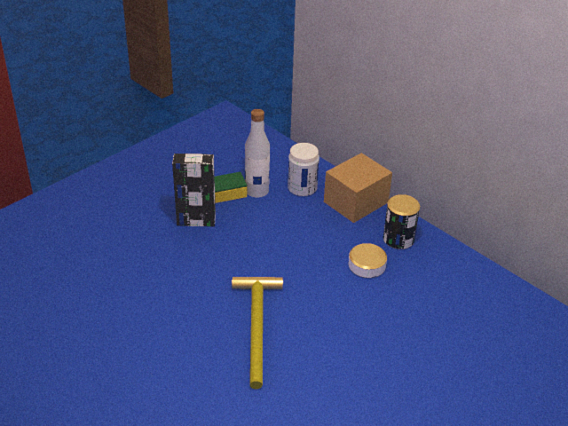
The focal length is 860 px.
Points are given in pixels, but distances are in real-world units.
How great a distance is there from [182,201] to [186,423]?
57.3 centimetres

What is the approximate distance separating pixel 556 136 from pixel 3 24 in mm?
3354

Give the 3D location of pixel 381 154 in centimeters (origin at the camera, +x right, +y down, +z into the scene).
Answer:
(28.6, -17.1, 252.1)

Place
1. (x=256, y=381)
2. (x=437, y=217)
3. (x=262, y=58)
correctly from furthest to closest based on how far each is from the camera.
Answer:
(x=262, y=58) → (x=437, y=217) → (x=256, y=381)

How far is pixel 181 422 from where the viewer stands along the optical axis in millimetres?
1610

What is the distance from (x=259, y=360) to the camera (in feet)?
5.570

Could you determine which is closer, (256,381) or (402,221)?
(256,381)

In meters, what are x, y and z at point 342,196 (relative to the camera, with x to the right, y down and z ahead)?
(0.139, -0.039, 2.054)

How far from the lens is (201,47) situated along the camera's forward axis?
4372 mm

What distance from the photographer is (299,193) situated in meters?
2.126

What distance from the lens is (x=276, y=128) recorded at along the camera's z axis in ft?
12.565

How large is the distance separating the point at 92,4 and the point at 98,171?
277.4cm

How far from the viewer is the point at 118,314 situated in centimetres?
181.5

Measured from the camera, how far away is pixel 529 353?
176.1 cm

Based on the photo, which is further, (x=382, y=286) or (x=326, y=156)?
(x=326, y=156)

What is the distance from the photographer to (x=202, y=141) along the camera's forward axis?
2.309 metres

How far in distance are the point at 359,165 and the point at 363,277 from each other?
30.9 cm
